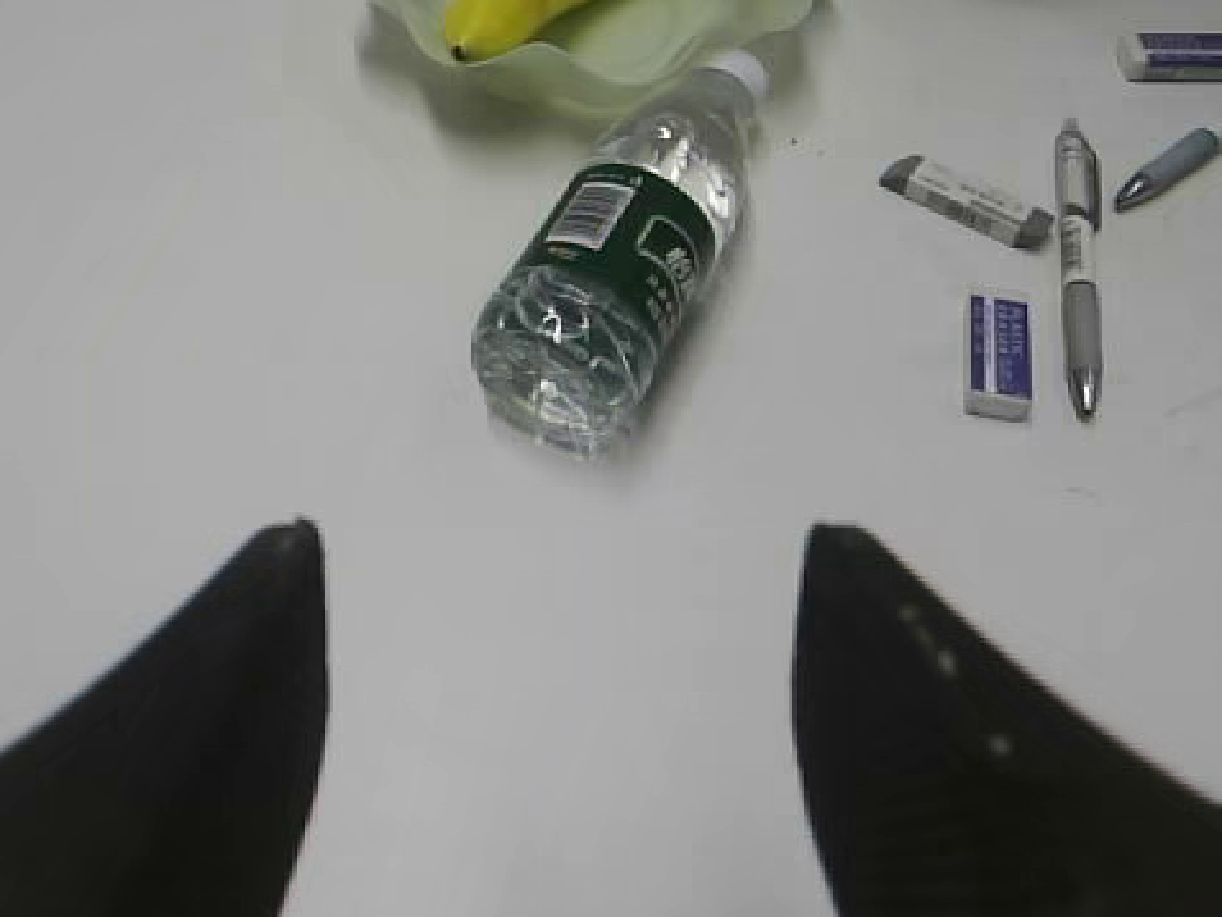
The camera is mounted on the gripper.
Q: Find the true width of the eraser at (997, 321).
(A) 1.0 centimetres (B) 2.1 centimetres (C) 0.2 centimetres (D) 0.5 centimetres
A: (B) 2.1 centimetres
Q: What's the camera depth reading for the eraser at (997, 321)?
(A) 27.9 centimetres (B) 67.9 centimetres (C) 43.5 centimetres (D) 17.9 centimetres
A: (C) 43.5 centimetres
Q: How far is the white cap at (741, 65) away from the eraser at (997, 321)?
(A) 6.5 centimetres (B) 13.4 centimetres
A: (B) 13.4 centimetres
